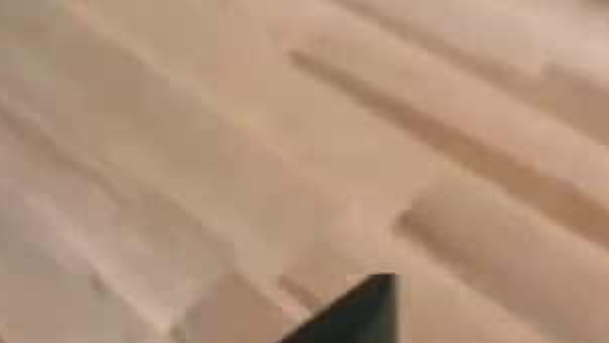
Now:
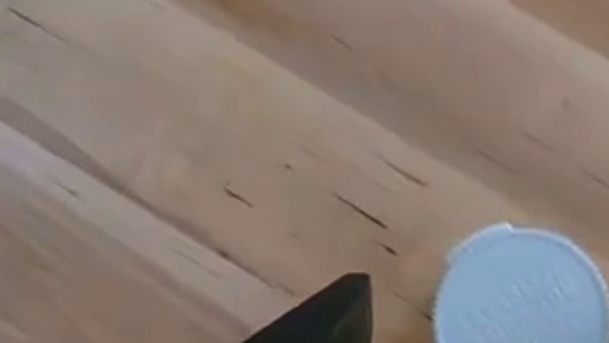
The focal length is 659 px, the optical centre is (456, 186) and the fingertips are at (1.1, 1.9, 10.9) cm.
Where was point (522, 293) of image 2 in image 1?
out of view
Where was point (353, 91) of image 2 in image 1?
[511, 304]
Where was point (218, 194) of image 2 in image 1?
out of view
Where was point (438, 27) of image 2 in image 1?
[567, 267]
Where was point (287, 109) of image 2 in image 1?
[469, 312]
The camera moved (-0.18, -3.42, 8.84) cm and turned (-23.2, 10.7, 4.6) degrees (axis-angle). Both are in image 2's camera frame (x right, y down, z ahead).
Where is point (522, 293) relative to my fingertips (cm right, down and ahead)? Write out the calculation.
In image 1: out of view, so can't triangulate
Depth by eye ≈ 10.2 cm
Right of the camera = (x − centre x) × depth ÷ focal length = (522 − 456) × 10.2 ÷ 659 = 1.0 cm
Down from the camera = (y − centre y) × depth ÷ focal length = (293 − 186) × 10.2 ÷ 659 = 1.7 cm
Offset = (right, down, depth) − fingertips = (1.0, 1.7, 10.2) − (1.1, 1.9, 10.9) = (-0.1, -0.2, -0.7) cm
Between the fingers? yes
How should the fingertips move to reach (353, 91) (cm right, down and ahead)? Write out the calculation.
In image 1: (511, 304)
Lens distortion: small
Without the rotation = (511, 304) rotated by (23.2, -10.7, -4.6) degrees = (384, 33)
Parallax in y = 33 − 91 = -58 px
Pixels from centre = 33 − 186 = -153 px
Depth = (focal length × move down − pixels from centre × move ahead) ÷ parallax = (659 × (-3.42) − (-153) × 8.84) ÷ (-58) = (-2253.78 − (-1352.52)) ÷ (-58) = -901.26 ÷ (-58) = 15.5 cm
Right of the camera = (x − centre x) × depth ÷ focal length = (353 − 456) × 15.5 ÷ 659 = -2.4 cm
Down from the camera = (y − centre y) × depth ÷ focal length = (91 − 186) × 15.5 ÷ 659 = -2.2 cm
Offset = (right, down, depth) − fingertips = (-2.4, -2.2, 15.5) − (1.1, 1.9, 10.9) = (-3.5, -4.1, 4.6) cm
Between the fingers? no
